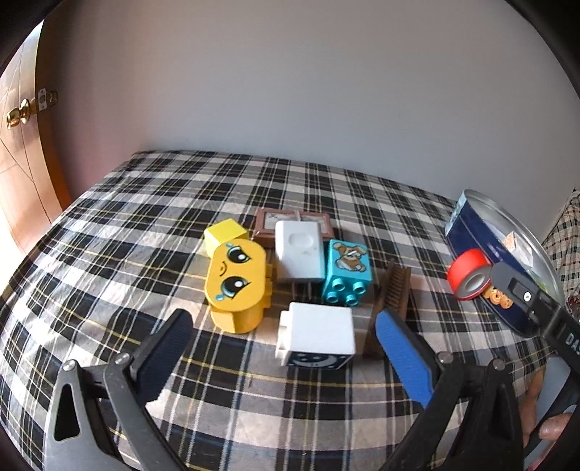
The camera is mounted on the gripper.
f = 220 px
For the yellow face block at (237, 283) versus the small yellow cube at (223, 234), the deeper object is the small yellow cube.
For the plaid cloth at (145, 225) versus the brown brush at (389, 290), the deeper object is the plaid cloth.
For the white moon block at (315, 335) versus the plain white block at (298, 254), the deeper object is the plain white block.
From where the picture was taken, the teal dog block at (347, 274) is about 15 cm away.
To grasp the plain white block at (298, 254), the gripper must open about 4 cm.
